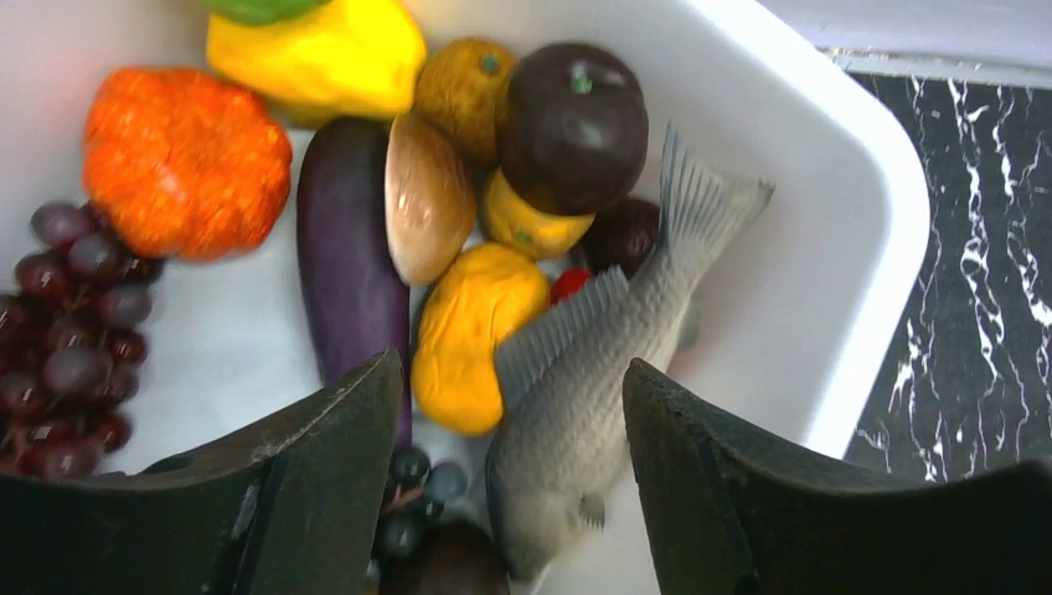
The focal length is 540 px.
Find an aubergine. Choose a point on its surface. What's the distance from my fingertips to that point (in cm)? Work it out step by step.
Where the fingertips would meet: at (509, 370), depth ≈ 14.9 cm
Aubergine: at (356, 291), depth ≈ 23.3 cm
Ahead = object depth − fingertip depth = 23.3 − 14.9 = 8.4 cm
Right of the fingertips ≈ -6.7 cm
Down from the fingertips ≈ -2.3 cm
Straight-line distance = √(ahead² + right² + down²) = √(8.4² + (-6.7)² + (-2.3)²) = 11.0 cm
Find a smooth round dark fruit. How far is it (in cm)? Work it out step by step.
Position in the image: (60, 223)
Edges: (50, 202), (73, 241)
Apparent span = √((73 − 50)² + (241 − 202)²) = 45 px
Actual span ≈ 1.8 cm
Distance = focal length × actual span ÷ apparent span = 540 × 1.8 ÷ 45 = 21.6 cm
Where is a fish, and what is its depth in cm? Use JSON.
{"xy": [557, 455], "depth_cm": 22.8}
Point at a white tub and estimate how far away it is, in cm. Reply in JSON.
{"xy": [805, 290], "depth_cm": 20.1}
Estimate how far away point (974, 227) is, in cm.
38.6
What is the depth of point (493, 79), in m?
0.225
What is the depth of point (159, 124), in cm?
19.8
